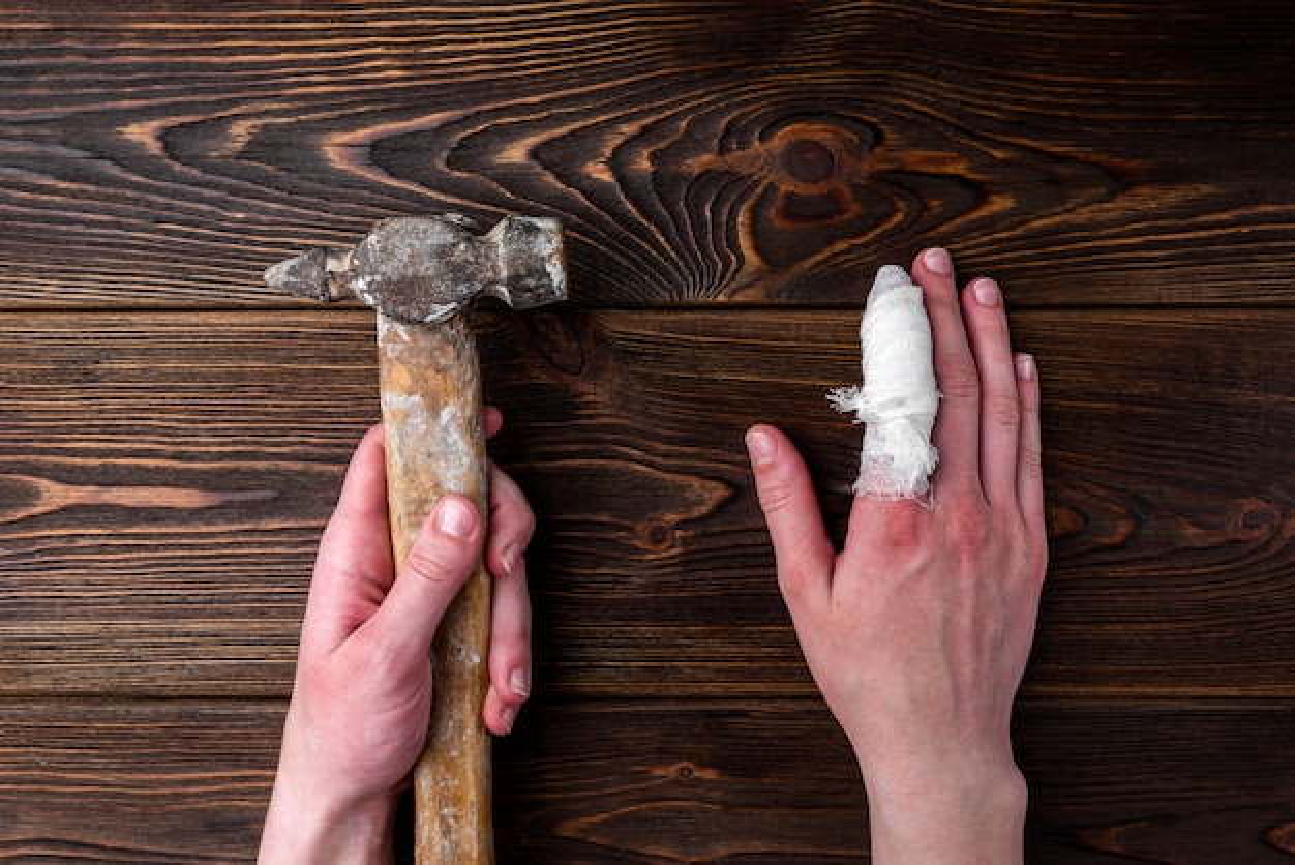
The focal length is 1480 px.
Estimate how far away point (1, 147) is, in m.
0.56
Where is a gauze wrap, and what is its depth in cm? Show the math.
Pixel: (894, 392)
Edge pixels: (894, 265), (894, 497)
Size in the image = 497 − 265 = 232 px
Real size ≈ 8.4 cm
Distance from the camera = focal length × real size / size in the image = 1480 × 8.4 / 232 = 53.6 cm
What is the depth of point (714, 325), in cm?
56.7
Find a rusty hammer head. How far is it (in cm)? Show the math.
Pixel: (433, 267)
Edge pixels: (265, 278), (563, 259)
Size in the image = √((563 − 265)² + (278 − 259)²) = 299 px
Real size ≈ 10.3 cm
Distance from the camera = focal length × real size / size in the image = 1480 × 10.3 / 299 = 51.0 cm
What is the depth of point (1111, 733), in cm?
57.8
